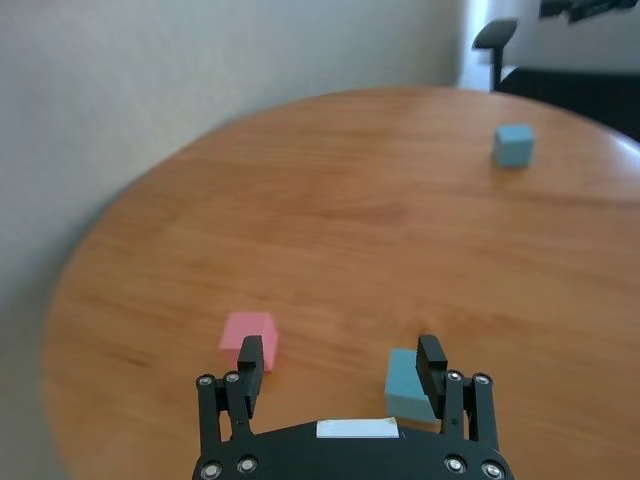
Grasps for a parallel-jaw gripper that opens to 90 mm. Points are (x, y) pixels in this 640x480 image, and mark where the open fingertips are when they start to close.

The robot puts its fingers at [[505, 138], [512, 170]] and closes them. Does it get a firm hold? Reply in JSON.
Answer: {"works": true}

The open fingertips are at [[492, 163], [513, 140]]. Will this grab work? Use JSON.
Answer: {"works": true}

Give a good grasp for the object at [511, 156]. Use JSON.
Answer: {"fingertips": [[483, 155], [538, 151]]}

